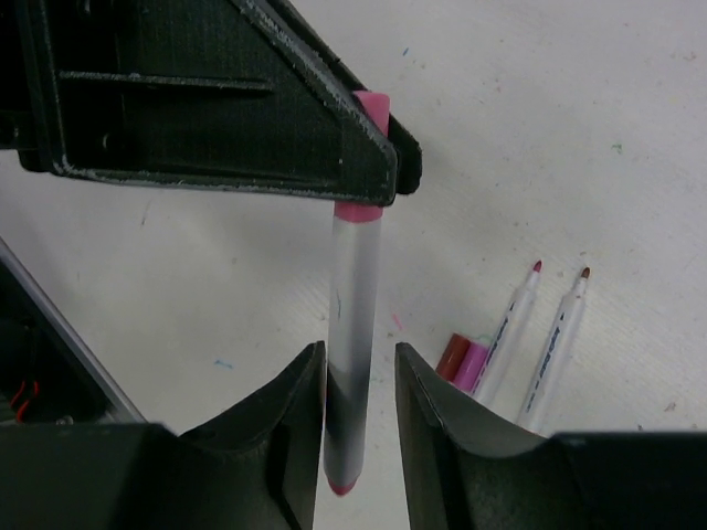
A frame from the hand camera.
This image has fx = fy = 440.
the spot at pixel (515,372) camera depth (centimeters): 27.3
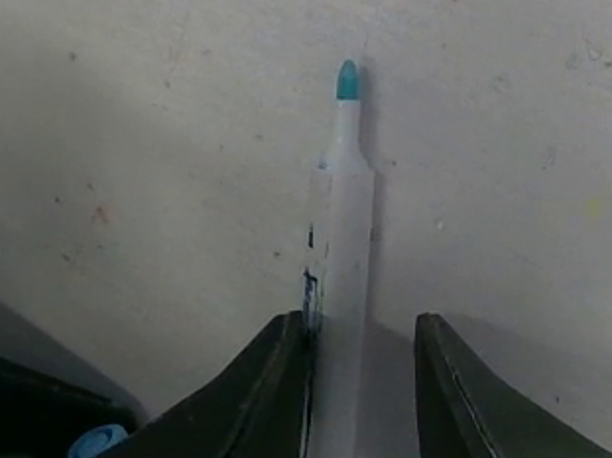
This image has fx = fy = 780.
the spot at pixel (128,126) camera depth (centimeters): 16.6
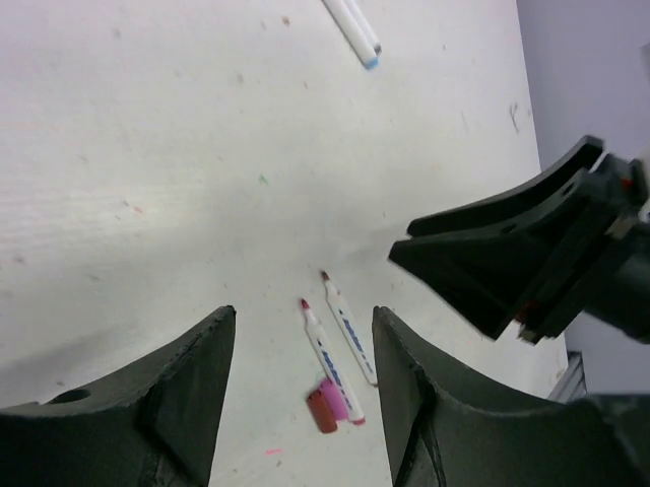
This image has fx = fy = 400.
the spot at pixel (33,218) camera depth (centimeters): 17.6
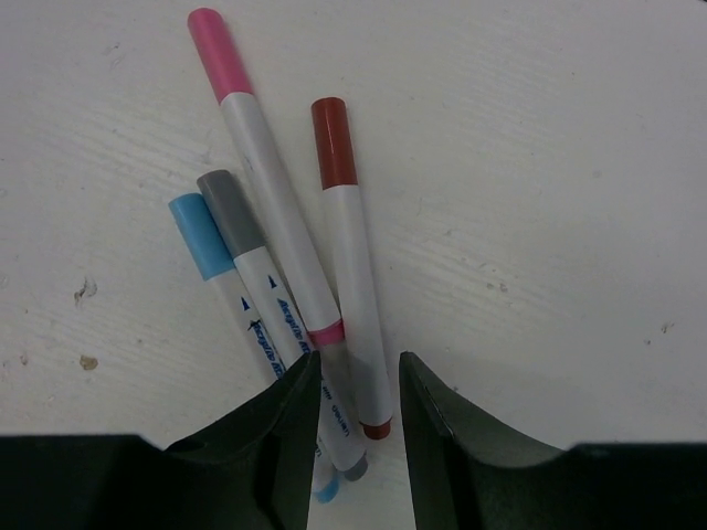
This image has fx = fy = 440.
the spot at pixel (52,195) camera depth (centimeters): 15.5
